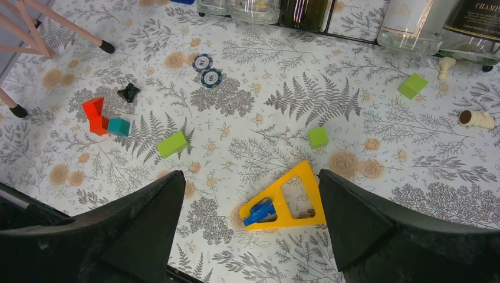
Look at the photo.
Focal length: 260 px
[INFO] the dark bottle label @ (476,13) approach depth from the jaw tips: 26 cm
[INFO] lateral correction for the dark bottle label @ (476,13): right
